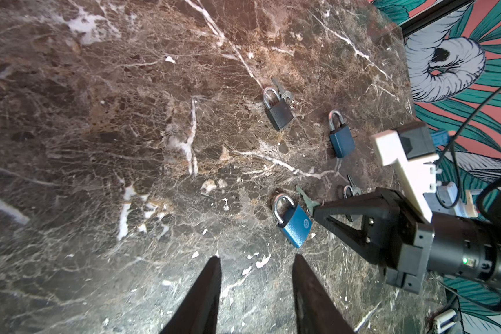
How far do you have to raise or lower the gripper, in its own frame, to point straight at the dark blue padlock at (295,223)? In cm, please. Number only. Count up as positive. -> -8.6
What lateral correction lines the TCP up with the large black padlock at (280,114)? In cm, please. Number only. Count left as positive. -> -3.6
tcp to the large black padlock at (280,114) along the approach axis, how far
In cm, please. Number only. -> 17.9
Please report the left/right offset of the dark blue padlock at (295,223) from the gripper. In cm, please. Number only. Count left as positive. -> -5.2
